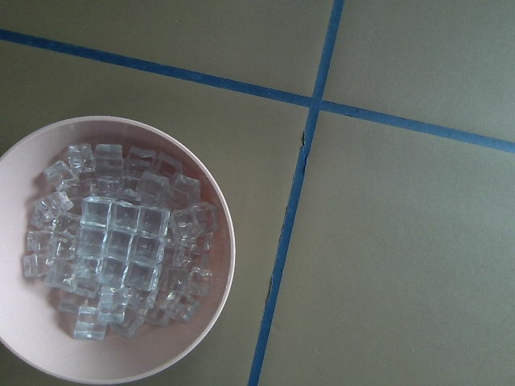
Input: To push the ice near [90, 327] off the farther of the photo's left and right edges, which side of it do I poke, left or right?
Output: Left.
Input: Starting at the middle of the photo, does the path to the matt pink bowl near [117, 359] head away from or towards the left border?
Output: Towards.
